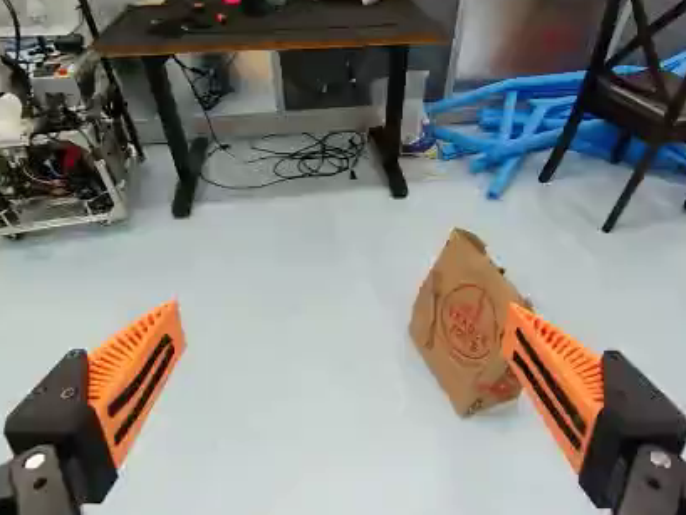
does the camera sit more than 4 feet from point (215, 146)
Reply YES or NO. YES
what depth is point (671, 27) at
Measure in feet. Reply in plain English. Approximately 6.1 feet.
Compare the depth of point (291, 109) and point (79, 378); which is closer to the camera? Reply in plain English. Point (79, 378) is in front.
Quick one: depth of point (244, 307), in feet? Reply in plain English. I'd say 4.2 feet.
Estimate the distance that separates point (564, 483) and point (291, 109). Measure in feet. Reply in plain English. Straight line: 5.9 feet.
What is the direct line distance between point (244, 307) and point (671, 27), in feet? Reply in plain English. Estimated: 8.0 feet.
which one is more distant point (564, 483) or point (207, 210)
Reply in plain English. Point (207, 210), it's more distant.
how far is point (207, 210) from point (215, 146) in real life
Measure in feet. Reply in plain English. Roughly 1.7 feet.
